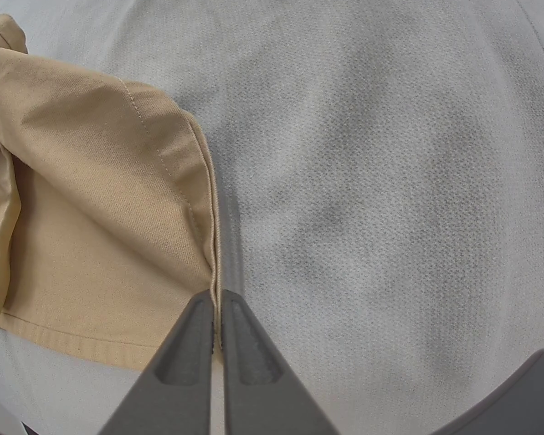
distance camera point 17,277 -> approximately 11.6 centimeters
Give the 3D distance separating point 226,81 and point 165,89. -> approximately 3.7 centimeters
Point 279,222 is less than 8 centimeters from camera, true? Answer yes or no. -> no
depth from camera for point 361,273 -> approximately 10.5 centimeters
I want to know how far point 165,89 is from the camera. -> approximately 11.0 centimeters
